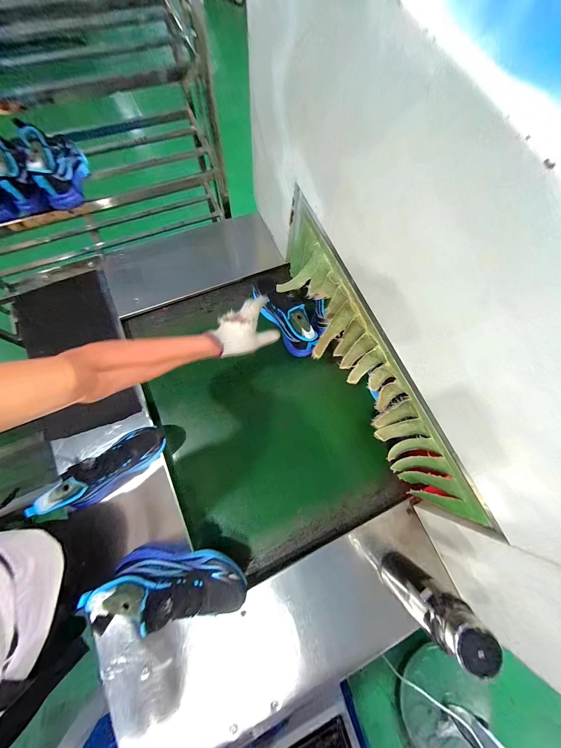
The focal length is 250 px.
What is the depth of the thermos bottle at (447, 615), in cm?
47.3
